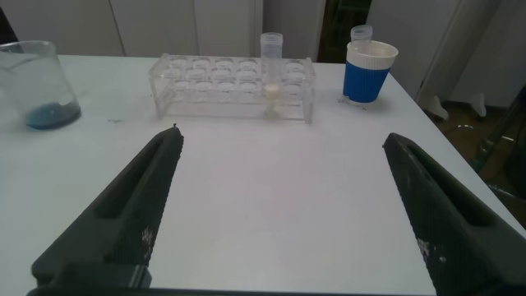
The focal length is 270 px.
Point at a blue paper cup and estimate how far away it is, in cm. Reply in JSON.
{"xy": [367, 66], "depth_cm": 40.4}
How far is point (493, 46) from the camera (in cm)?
157.5
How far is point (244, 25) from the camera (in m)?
1.041
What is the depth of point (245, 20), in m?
1.029
